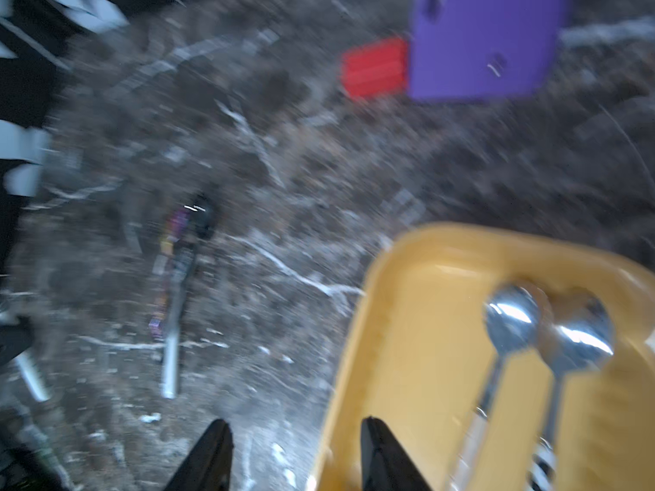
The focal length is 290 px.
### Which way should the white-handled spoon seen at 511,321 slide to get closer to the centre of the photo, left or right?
Left

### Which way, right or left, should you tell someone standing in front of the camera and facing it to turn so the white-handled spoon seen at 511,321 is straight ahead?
Left

